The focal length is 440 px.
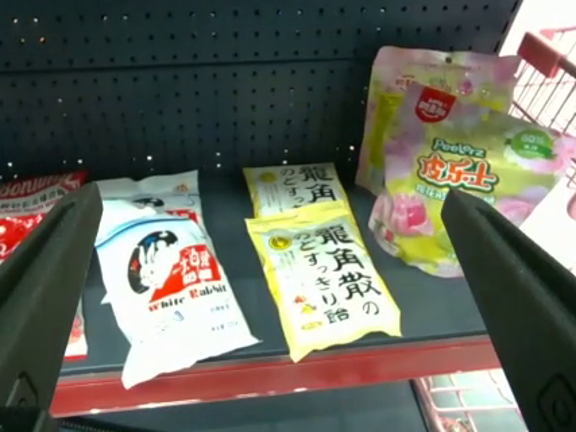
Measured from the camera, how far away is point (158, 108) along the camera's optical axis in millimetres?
472

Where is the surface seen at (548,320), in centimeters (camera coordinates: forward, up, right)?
(9.1, -2.0, 5.0)

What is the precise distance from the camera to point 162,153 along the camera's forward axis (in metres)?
0.510

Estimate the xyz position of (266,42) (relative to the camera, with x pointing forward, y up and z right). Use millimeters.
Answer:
(447, 173, -23)

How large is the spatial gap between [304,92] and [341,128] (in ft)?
0.233

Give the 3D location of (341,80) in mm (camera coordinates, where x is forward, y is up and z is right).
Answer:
(492, 147, 57)

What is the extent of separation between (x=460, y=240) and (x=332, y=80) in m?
0.391

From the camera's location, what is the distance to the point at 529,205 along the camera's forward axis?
0.412 m

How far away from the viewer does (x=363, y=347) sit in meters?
0.402

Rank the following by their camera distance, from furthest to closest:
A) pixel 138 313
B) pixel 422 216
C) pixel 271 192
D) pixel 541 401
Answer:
1. pixel 271 192
2. pixel 422 216
3. pixel 138 313
4. pixel 541 401

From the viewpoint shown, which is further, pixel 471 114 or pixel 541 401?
pixel 471 114

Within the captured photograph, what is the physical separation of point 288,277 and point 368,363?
107 millimetres

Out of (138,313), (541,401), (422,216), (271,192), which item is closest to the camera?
(541,401)

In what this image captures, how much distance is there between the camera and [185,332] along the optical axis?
1.181 feet

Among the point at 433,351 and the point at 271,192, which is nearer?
the point at 433,351

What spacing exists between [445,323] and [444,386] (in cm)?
37.2

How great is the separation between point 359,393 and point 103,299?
465 mm

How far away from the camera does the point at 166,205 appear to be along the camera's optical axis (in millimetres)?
470

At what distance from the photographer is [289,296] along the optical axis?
41.3 centimetres

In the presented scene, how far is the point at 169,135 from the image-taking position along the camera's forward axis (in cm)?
49.6

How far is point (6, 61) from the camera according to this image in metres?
0.406

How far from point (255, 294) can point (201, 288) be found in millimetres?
65

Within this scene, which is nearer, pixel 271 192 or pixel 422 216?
pixel 422 216
